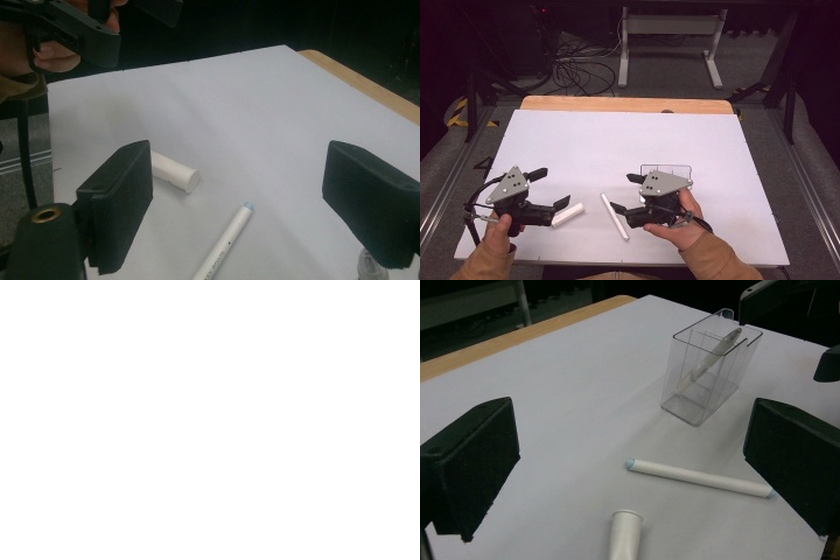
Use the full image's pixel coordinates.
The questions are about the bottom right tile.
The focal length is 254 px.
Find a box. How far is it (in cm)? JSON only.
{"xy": [710, 368], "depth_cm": 26.7}
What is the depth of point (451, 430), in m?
0.067
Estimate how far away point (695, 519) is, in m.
0.234
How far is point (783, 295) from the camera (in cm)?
19.1
